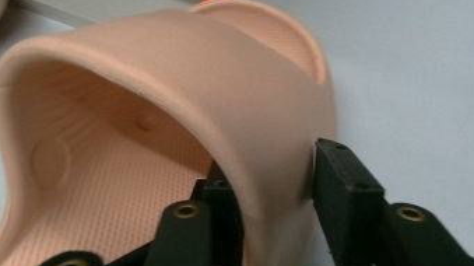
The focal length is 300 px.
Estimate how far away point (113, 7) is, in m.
0.224
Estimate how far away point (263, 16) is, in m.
0.164
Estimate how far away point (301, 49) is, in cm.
15.2
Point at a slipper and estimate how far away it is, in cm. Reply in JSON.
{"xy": [223, 52], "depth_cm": 7.2}
